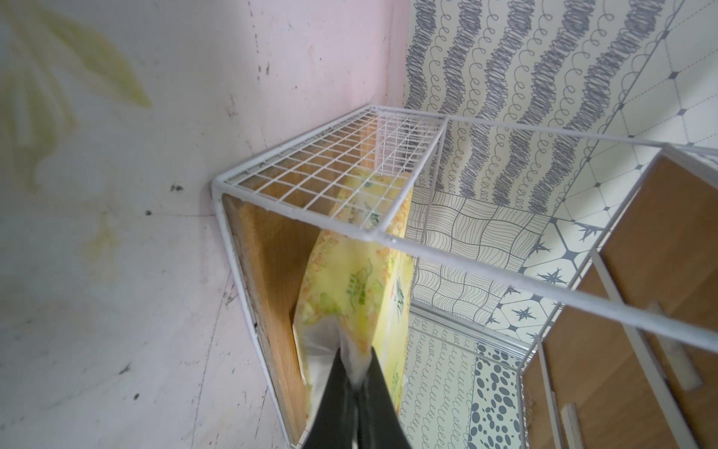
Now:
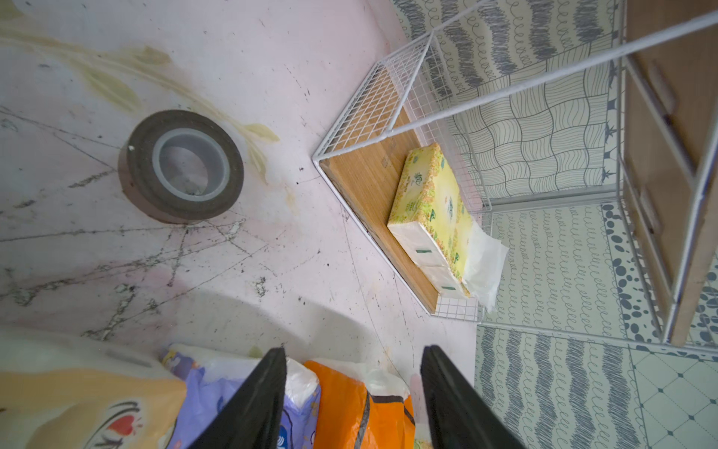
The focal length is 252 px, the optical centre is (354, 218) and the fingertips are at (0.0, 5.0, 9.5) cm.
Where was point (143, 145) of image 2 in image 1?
out of view
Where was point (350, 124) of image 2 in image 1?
[310, 162]
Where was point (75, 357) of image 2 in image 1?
out of view
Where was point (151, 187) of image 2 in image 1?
out of view
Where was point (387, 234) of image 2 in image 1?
[284, 334]
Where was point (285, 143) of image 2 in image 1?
[163, 121]
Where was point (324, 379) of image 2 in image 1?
out of view
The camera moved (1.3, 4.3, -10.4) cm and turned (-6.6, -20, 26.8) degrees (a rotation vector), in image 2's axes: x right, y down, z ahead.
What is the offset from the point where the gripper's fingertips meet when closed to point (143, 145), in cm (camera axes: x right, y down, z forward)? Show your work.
In image 1: out of view, so can't triangulate
Estimated depth ~ 12.2 cm
Right of the camera ~ -10.2 cm
Down from the camera ~ -3.3 cm
From the fingertips = (right, down, depth) - fingertips = (-10.2, -3.3, 12.2) - (0.0, 5.0, 9.5) = (-10.2, -8.3, 2.7) cm
Between the fingers? no
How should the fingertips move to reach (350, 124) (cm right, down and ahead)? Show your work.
In image 1: (310, 162)
Lens distortion: small, but non-square pixels can throw off triangulation
Estimated depth ~ 26.6 cm
Right of the camera ~ -0.4 cm
Down from the camera ~ -9.3 cm
From the fingertips = (right, down, depth) - fingertips = (-0.4, -9.3, 26.6) - (0.0, 5.0, 9.5) = (-0.4, -14.3, 17.1) cm
Between the fingers? no
